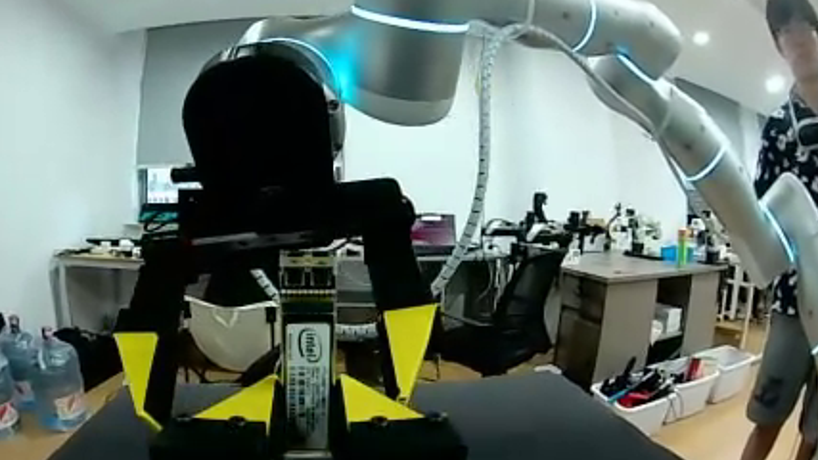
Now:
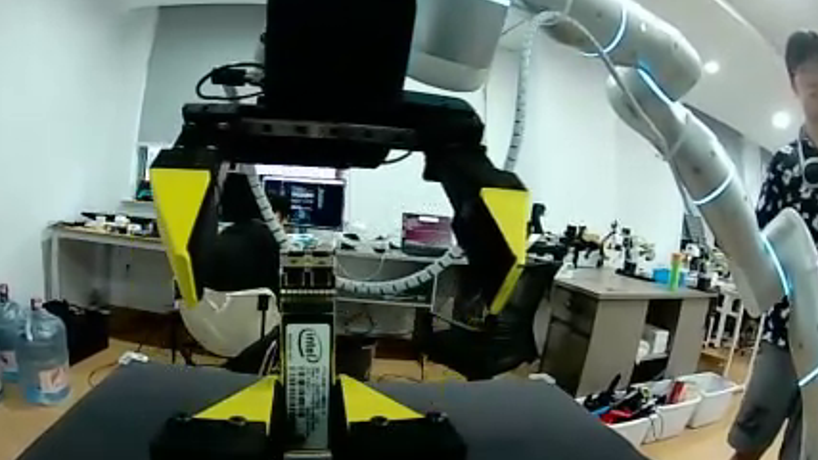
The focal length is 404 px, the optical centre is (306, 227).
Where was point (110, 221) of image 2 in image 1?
[115, 246]
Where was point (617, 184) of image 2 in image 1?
[617, 164]
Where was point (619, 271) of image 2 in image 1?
[627, 252]
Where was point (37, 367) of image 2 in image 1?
[52, 394]
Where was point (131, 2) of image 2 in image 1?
[116, 28]
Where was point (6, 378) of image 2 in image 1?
[23, 408]
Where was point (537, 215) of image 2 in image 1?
[539, 206]
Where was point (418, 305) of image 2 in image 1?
hidden
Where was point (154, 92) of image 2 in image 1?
[149, 114]
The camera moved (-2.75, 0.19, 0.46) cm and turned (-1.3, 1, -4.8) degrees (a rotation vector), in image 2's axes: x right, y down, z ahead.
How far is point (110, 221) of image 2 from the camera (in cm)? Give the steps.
Match in image 1: (115, 246)
Lens distortion: too large to triangulate
Depth ≈ 261.3 cm
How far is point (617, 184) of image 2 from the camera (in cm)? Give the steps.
Match in image 1: (617, 164)
Lens distortion: too large to triangulate
Depth ≈ 265.4 cm
